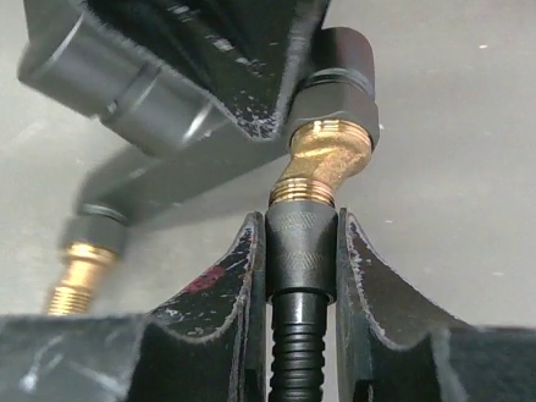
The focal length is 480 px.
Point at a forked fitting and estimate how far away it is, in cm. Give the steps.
Location: (330, 148)
Opposite edges: (311, 199), (341, 120)
Size in the image = sqrt((341 - 311)^2 + (199 - 120)^2) = 85 px
Actual size ≈ 2.6 cm
Distance = focal length * actual size / size in the image = 480 * 2.6 / 85 = 14.7 cm
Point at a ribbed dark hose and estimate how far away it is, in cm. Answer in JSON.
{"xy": [298, 310], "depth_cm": 12.2}
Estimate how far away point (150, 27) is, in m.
0.13
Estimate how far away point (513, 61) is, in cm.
35.6
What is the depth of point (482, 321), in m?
0.30
